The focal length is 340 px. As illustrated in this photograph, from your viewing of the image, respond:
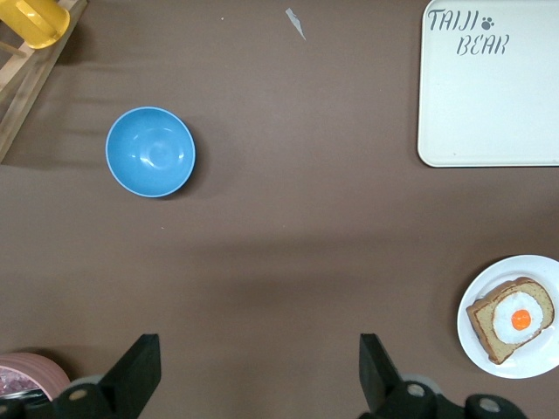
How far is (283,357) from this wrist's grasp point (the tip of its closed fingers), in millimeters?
479

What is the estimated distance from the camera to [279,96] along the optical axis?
1.788 ft

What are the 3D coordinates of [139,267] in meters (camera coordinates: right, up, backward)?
(-0.246, -0.093, -0.579)

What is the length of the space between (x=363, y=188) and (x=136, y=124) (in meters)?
0.37

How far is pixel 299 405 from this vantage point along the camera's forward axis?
61.4 centimetres

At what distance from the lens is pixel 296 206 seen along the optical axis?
0.57 meters

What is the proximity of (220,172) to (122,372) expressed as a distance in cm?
46.1

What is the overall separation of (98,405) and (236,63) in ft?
1.74

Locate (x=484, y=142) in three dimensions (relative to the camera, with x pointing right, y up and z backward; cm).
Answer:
(33.5, 11.7, -55.7)

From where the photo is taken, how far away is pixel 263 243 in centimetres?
57.6

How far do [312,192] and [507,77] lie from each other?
367mm

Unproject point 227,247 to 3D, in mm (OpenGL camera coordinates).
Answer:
(-93, -58, -576)

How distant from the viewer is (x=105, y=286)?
58.3 cm

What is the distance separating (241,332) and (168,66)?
46.1 centimetres

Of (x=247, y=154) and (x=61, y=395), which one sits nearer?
(x=61, y=395)

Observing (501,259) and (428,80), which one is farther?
(501,259)

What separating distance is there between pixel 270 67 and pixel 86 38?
29.5 centimetres

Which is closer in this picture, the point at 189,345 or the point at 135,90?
the point at 135,90

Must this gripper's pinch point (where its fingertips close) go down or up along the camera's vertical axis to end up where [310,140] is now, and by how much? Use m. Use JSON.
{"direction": "up", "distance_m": 0.182}

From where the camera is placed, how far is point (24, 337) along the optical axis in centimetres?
59.4

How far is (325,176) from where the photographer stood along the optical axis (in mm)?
562

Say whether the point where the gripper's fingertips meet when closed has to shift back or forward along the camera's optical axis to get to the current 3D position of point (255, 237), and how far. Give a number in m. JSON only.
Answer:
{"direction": "forward", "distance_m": 0.410}

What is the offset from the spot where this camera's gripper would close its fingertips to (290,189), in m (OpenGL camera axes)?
(0.024, 0.101, -0.400)

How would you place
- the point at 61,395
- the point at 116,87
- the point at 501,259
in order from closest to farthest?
the point at 61,395, the point at 116,87, the point at 501,259

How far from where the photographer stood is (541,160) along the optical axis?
0.56 m

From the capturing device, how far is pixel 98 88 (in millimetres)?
540

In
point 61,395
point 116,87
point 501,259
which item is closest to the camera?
point 61,395
